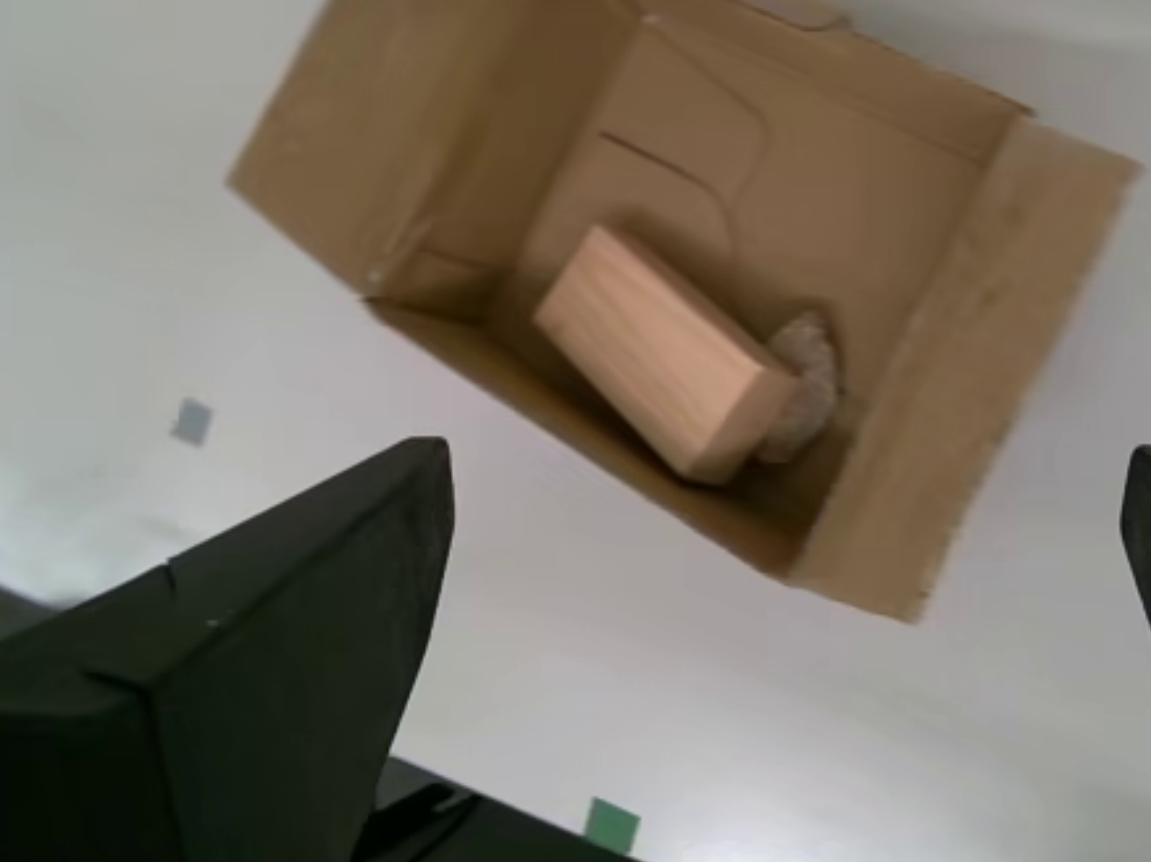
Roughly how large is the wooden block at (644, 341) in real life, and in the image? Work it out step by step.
Real size ≈ 12.8 cm
Edge pixels: (564, 268), (758, 445)
Apparent size = √((758 − 564)² + (445 − 268)²) = 263 px
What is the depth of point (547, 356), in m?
0.535
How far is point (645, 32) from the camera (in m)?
0.545
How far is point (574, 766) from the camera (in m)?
0.504
